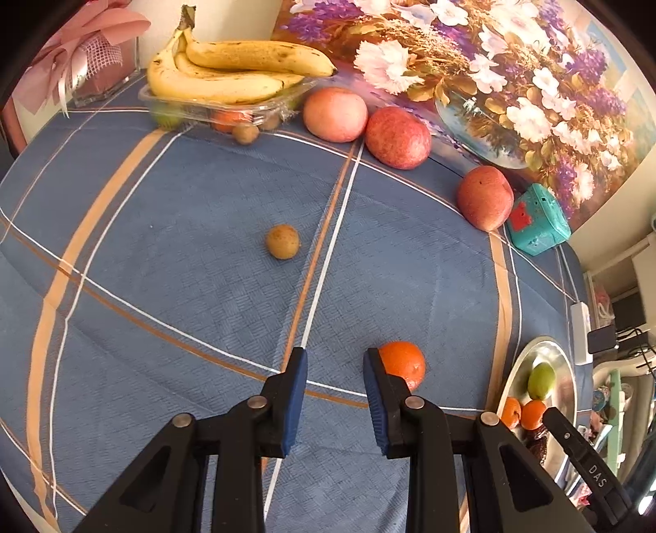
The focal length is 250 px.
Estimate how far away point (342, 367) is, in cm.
17.5
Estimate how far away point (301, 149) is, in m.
0.232
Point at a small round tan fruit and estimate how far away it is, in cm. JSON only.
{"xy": [283, 243], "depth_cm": 17.3}
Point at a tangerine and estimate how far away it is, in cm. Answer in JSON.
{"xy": [402, 358], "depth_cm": 15.9}
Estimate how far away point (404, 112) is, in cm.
22.1
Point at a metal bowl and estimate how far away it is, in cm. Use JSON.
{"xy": [543, 348], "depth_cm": 21.8}
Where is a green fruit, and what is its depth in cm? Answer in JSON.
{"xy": [538, 383], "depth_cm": 19.9}
